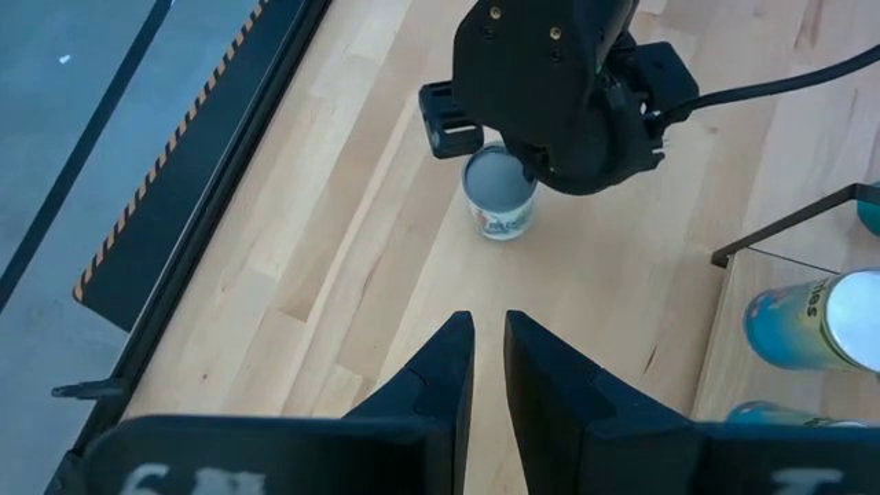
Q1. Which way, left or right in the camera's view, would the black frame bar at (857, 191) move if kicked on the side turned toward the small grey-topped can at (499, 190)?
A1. right

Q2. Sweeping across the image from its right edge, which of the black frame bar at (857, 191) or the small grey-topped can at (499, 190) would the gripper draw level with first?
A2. the black frame bar

